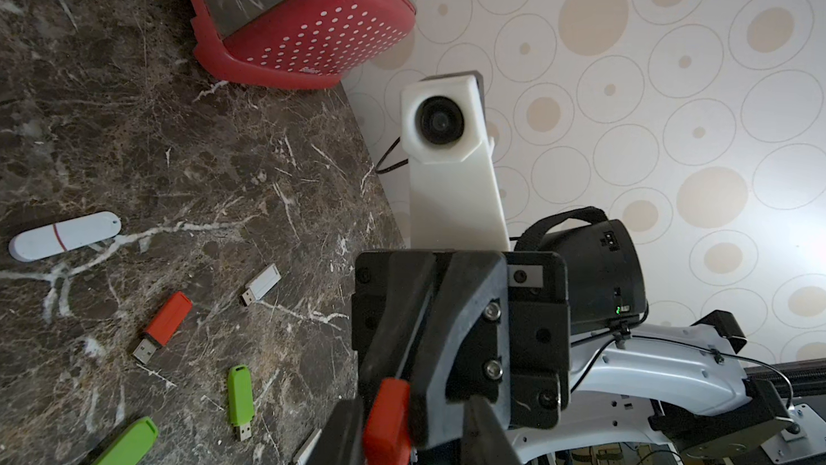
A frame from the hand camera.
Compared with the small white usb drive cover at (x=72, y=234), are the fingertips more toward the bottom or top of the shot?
bottom
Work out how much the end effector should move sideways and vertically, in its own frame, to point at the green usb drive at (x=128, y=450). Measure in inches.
left by 7 in / down by 6 in
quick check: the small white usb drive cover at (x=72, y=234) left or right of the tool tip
left
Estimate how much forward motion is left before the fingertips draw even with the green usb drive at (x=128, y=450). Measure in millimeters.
86 mm
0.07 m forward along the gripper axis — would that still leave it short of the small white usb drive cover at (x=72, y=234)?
yes
